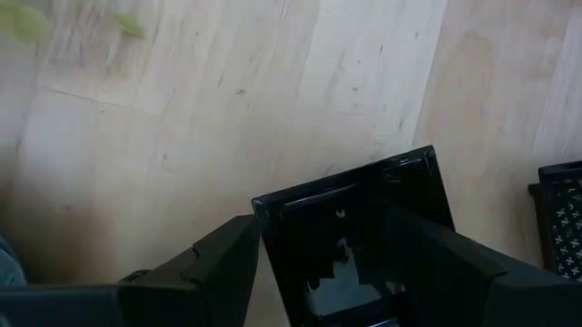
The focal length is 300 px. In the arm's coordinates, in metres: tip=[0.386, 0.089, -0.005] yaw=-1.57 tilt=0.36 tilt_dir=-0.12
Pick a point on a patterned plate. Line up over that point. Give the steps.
Patterned plate: at (559, 209)
Where the gripper would land: (320, 217)
Offset right in the picture: about 0.082 m
Offset up in the picture: about 0.004 m
Picture right, in the arm's axes = (cos(yaw), sin(yaw)) = (cos(-1.57), sin(-1.57)) = (0.001, -1.000)
Picture up, in the arm's axes = (-sin(yaw), cos(yaw)) = (1.000, 0.001)
Move = offset right * picture right + offset up * picture up = 0.082 * (0.001, -1.000) + 0.004 * (1.000, 0.001) = (0.004, -0.082) m
Goal = tip + move = (0.386, 0.089) + (0.004, -0.082) = (0.390, 0.007) m
Length of the move = sqrt(0.004^2 + (-0.082)^2) = 0.082 m
Already lined up (within 0.02 m)? 0.082 >= 0.02, so no
